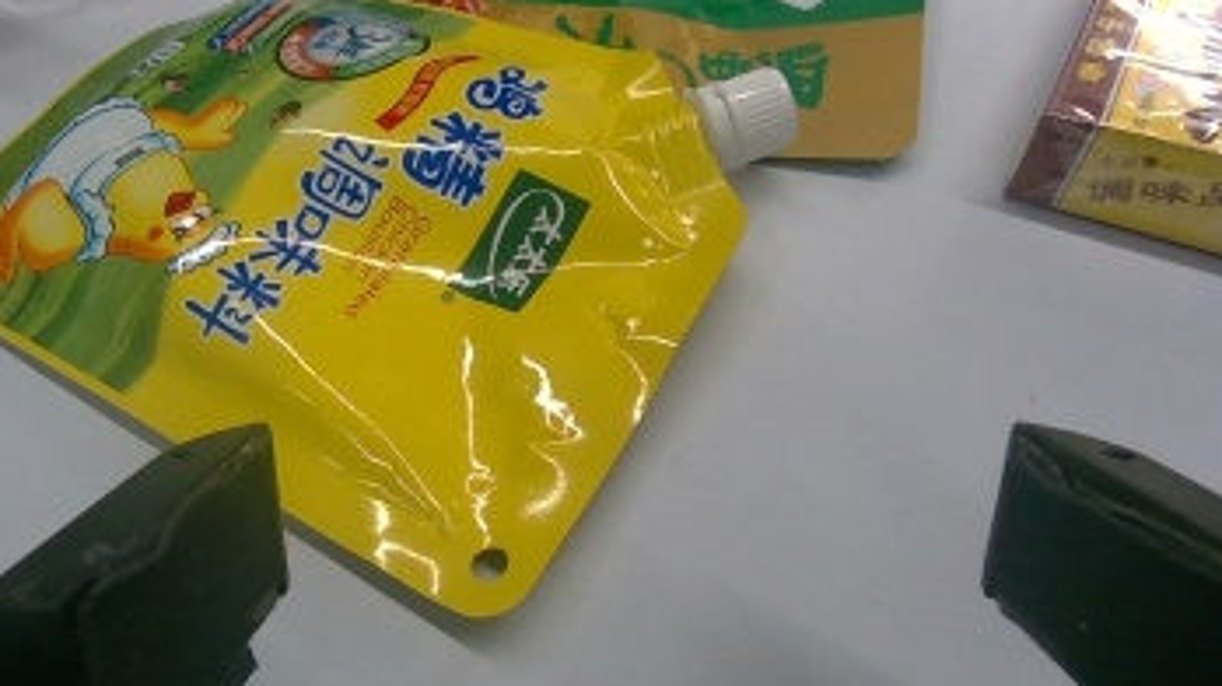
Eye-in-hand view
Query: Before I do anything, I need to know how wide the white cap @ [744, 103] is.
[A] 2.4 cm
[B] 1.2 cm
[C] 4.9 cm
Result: [A] 2.4 cm
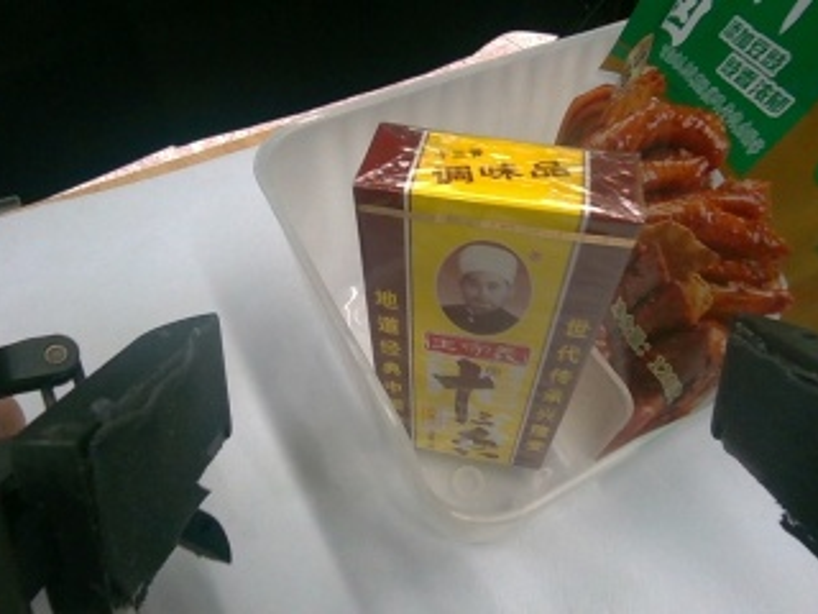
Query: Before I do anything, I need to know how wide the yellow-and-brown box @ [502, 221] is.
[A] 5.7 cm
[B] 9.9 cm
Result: [A] 5.7 cm
